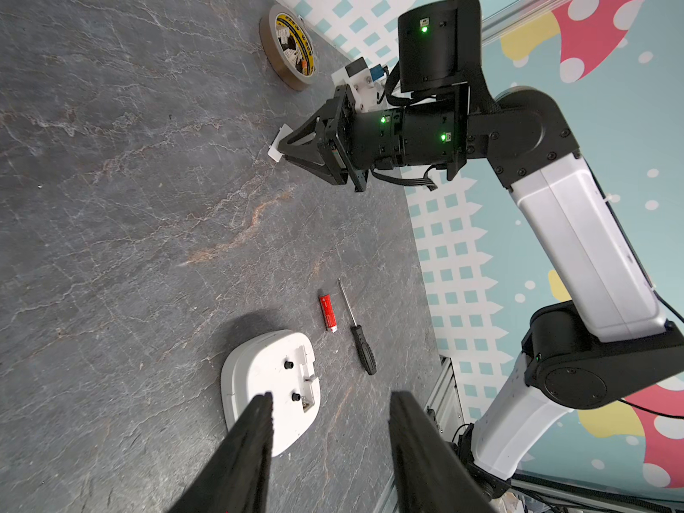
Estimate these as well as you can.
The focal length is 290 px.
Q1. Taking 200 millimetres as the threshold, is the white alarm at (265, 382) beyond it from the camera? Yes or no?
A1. yes

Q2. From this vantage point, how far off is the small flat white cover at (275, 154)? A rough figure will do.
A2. 358 millimetres

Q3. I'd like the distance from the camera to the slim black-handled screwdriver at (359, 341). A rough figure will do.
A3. 435 millimetres

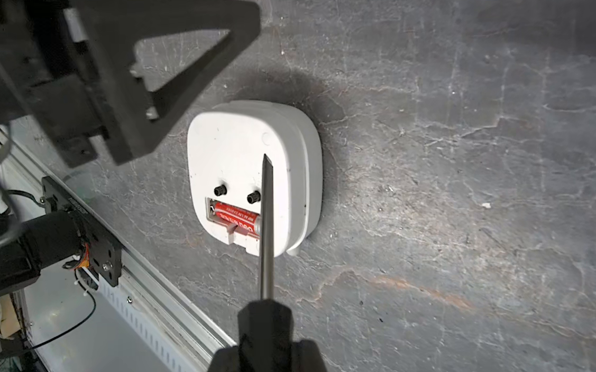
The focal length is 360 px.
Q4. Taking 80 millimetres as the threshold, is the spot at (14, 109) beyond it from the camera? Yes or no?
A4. yes

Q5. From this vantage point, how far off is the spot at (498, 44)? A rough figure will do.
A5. 166 millimetres

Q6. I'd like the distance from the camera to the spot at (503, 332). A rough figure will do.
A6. 201 millimetres

